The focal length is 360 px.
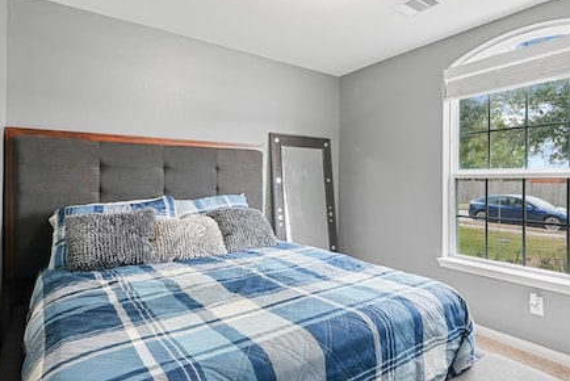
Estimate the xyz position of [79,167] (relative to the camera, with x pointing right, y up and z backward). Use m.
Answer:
(-1.39, 0.16, -2.64)

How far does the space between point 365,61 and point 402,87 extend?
0.50 m

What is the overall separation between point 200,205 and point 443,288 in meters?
1.88

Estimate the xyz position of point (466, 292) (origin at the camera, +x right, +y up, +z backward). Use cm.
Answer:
(147, -82, -279)

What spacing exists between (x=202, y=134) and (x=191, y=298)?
78.7 inches

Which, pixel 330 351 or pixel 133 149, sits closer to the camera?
pixel 330 351

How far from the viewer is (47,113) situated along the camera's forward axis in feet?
8.72

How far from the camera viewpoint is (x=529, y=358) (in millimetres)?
2304

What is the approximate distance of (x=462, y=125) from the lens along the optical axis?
292 cm

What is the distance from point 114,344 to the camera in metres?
1.11

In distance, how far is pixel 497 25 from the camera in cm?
256

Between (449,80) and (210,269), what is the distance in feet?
7.84

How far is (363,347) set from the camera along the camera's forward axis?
119 centimetres

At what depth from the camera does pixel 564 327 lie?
2192 mm

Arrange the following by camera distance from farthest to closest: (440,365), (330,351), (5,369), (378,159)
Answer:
(378,159) > (5,369) > (440,365) > (330,351)

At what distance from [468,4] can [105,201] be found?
2888 mm

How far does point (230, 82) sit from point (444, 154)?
2014 millimetres

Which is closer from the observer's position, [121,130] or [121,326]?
[121,326]

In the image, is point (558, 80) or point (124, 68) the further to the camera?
point (124, 68)

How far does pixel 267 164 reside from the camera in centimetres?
361

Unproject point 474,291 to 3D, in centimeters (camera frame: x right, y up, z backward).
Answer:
(151, -80, -273)

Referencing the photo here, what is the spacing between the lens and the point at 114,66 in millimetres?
2878

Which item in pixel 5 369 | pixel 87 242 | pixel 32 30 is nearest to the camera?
pixel 5 369
